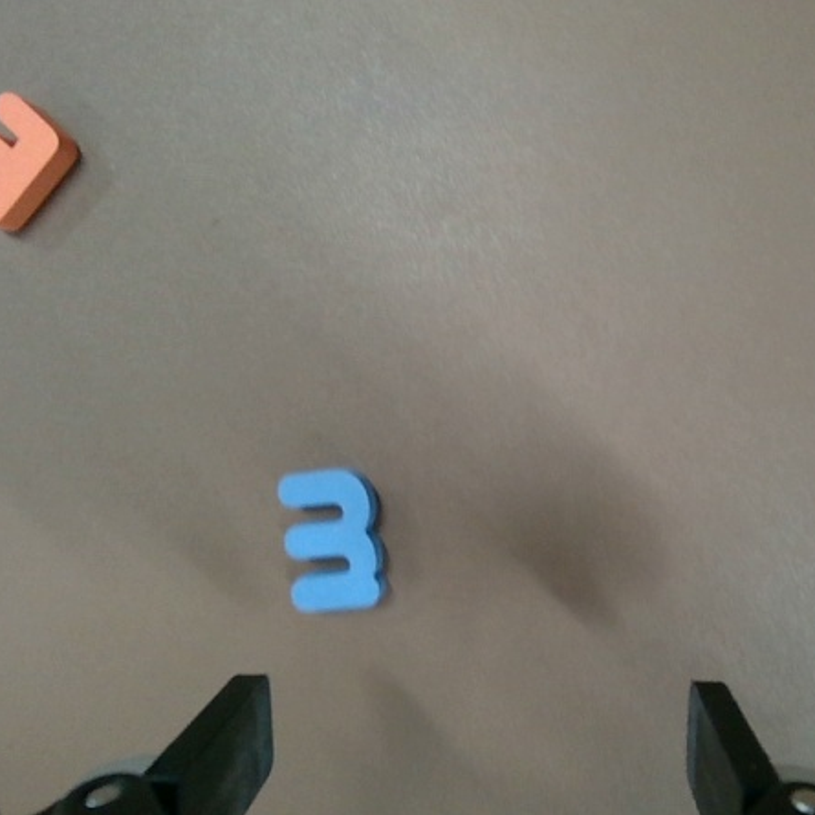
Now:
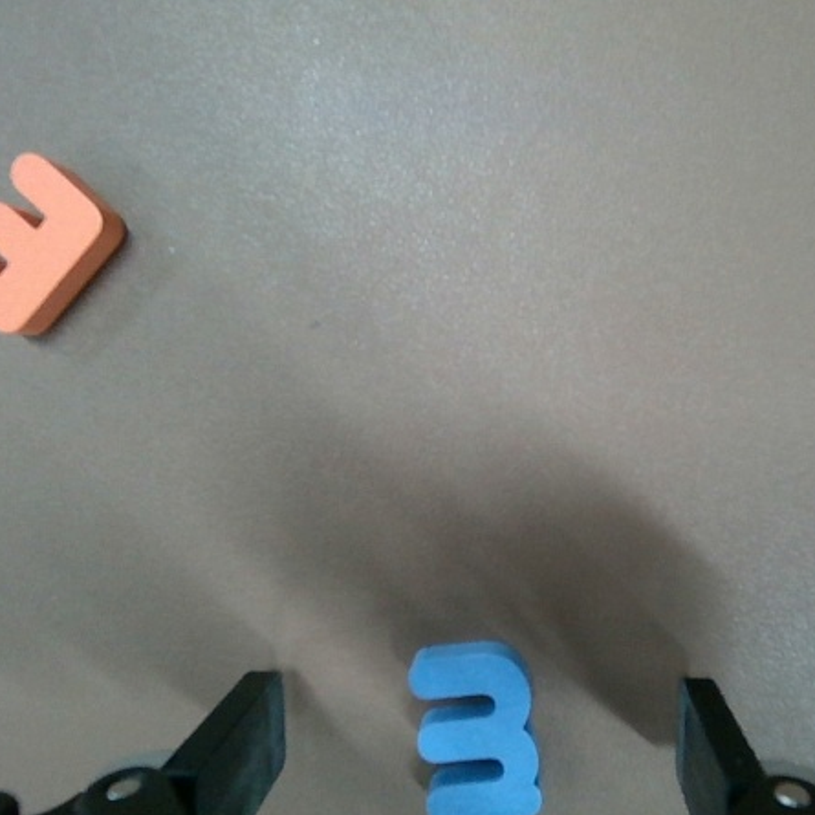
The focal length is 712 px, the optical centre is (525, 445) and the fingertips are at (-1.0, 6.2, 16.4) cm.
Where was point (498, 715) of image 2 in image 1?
[346, 520]
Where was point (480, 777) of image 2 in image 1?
[333, 571]
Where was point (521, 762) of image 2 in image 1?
[363, 560]
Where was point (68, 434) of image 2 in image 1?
[35, 305]
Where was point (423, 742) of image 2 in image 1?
[289, 542]
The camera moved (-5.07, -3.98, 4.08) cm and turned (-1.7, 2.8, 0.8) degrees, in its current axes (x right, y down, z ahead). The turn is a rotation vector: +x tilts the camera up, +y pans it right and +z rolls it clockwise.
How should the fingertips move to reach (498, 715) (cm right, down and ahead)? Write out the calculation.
Match in image 1: (346, 520)
Lens distortion: small
Without the rotation = (346, 520) rotated by (1.7, -2.8, -0.8) degrees = (310, 502)
Shift in y = 502 - 715 = -213 px
Pixels from centre = 502 - 445 = 57 px
Depth = (focal length * move down - pixels from centre * move ahead) / shift = (712 * (-3.98) - 57 * 4.08) / (-213) = (-2833.76 - 232.56) / (-213) = -3066.32 / (-213) = 14.4 cm
Right of the camera = (x - centre x) * depth / focal length = (498 - 525) * 14.4 / 712 = -0.5 cm
Down from the camera = (y - centre y) * depth / focal length = (715 - 445) * 14.4 / 712 = 5.5 cm
Offset = (right, down, depth) - fingertips = (-0.5, 5.5, 14.4) - (-1.0, 6.2, 16.4) = (0.5, -0.7, -2.0) cm
If I closed now, would that point be between the fingertips? yes
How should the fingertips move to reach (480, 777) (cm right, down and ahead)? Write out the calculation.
Match in image 1: (333, 571)
Lens distortion: small
Without the rotation = (333, 571) rotated by (1.7, -2.8, -0.8) degrees = (298, 554)
Shift in y = 554 - 777 = -223 px
Pixels from centre = 554 - 445 = 109 px
Depth = (focal length * move down - pixels from centre * move ahead) / shift = (712 * (-3.98) - 109 * 4.08) / (-223) = (-2833.76 - 444.72) / (-223) = -3278.48 / (-223) = 14.7 cm
Right of the camera = (x - centre x) * depth / focal length = (480 - 525) * 14.7 / 712 = -0.9 cm
Down from the camera = (y - centre y) * depth / focal length = (777 - 445) * 14.7 / 712 = 6.9 cm
Offset = (right, down, depth) - fingertips = (-0.9, 6.9, 14.7) - (-1.0, 6.2, 16.4) = (0.1, 0.7, -1.7) cm
If I closed now, would that point be between the fingertips? yes
